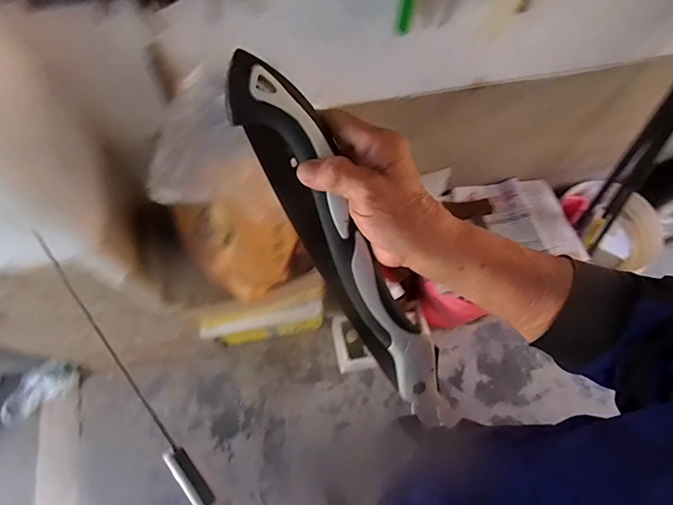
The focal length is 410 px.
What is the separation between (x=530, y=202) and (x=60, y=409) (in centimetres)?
158.4

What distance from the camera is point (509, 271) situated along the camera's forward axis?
30.6cm

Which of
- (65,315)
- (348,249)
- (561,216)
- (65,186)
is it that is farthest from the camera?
(561,216)

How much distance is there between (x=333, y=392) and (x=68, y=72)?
3.672 ft

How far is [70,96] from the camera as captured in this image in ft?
2.00

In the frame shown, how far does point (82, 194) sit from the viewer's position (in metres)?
0.68

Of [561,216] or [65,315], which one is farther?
[561,216]

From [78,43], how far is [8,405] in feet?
4.69

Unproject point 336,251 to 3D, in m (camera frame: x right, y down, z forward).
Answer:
(0.000, 0.000, 0.331)

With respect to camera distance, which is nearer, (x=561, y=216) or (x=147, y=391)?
(x=561, y=216)

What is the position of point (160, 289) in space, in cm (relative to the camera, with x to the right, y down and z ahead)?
(-36.4, 7.9, 84.1)

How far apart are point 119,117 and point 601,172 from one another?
1241 millimetres

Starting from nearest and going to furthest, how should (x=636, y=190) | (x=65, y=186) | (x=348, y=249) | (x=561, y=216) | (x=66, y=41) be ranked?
1. (x=348, y=249)
2. (x=66, y=41)
3. (x=65, y=186)
4. (x=561, y=216)
5. (x=636, y=190)

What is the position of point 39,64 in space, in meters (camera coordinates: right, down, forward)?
(-0.391, -0.246, 0.548)

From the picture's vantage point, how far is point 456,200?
45.09 inches

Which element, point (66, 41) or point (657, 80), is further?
point (657, 80)

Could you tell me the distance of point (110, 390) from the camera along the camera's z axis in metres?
1.32

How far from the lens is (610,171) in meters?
1.19

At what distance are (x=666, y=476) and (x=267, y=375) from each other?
1296 millimetres

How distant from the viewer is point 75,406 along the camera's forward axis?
1.30 m

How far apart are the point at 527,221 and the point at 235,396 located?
3.436 ft

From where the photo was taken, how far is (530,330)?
33.7 centimetres

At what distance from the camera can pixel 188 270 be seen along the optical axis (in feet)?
2.87
